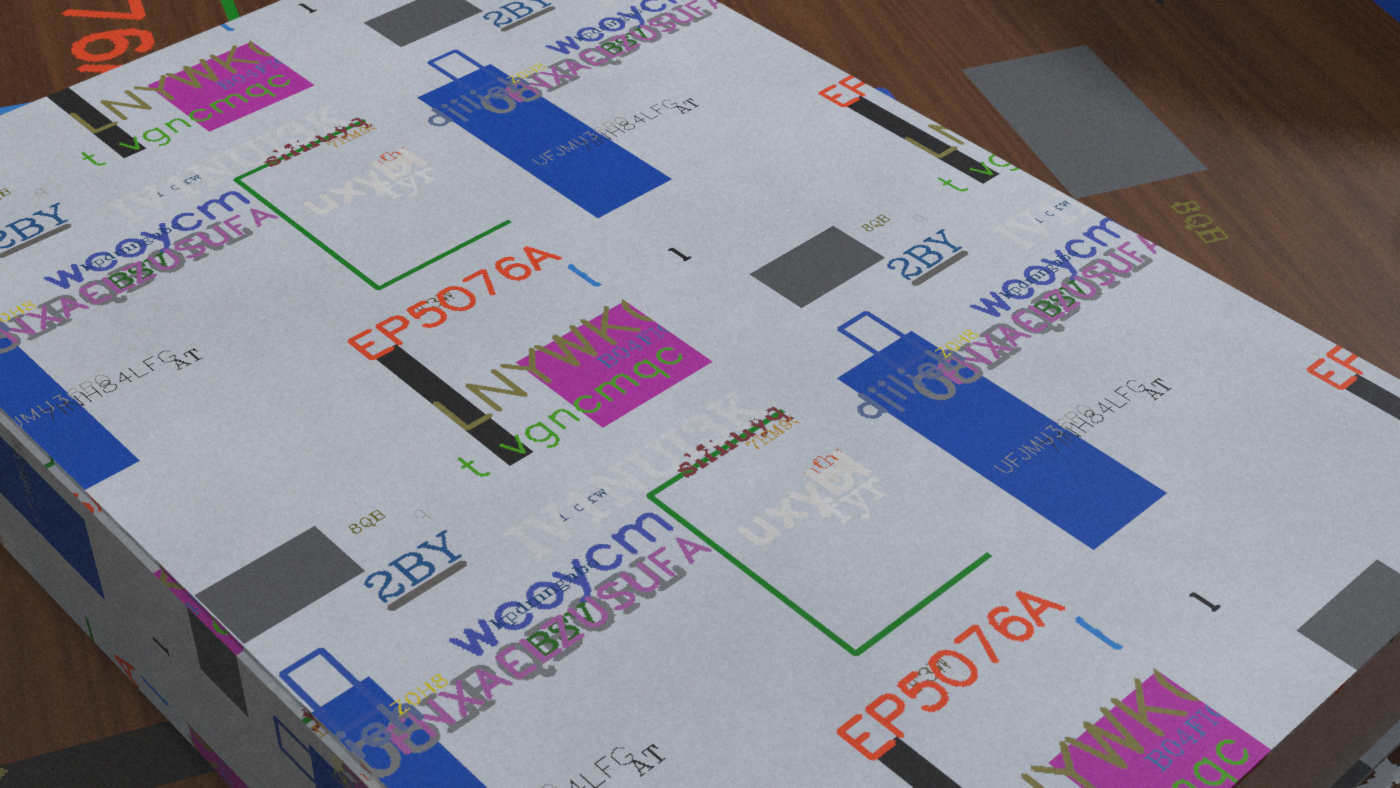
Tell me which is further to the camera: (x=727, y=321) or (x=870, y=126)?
(x=870, y=126)

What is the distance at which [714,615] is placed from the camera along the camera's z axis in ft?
0.757

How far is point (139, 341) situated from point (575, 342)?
0.057 m

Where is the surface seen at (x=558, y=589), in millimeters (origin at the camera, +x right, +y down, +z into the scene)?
(-16, 23, 233)

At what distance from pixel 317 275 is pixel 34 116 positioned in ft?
0.201

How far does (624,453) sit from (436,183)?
6.4 cm

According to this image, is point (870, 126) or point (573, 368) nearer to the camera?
point (573, 368)

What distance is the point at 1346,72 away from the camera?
15.01 inches

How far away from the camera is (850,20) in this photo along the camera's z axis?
393 millimetres

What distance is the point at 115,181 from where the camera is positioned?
0.959 feet

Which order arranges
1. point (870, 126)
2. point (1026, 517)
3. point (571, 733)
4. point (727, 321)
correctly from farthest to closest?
point (870, 126), point (727, 321), point (1026, 517), point (571, 733)

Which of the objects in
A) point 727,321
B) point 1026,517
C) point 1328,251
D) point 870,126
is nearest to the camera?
point 1026,517

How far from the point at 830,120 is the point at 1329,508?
101 millimetres

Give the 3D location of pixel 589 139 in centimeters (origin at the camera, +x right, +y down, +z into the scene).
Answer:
(-1.7, -3.8, 30.2)

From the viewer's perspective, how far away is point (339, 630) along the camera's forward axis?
22.8 cm

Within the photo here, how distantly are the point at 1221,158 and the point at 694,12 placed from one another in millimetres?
100

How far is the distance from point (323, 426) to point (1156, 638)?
0.105 m

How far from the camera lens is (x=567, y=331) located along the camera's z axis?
268mm

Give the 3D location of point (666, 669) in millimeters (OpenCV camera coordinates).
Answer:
(-4, 31, 225)

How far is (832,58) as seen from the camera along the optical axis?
0.382 m

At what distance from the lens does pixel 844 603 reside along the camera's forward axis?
232 mm

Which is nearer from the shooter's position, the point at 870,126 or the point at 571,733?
the point at 571,733

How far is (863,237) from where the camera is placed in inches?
11.23
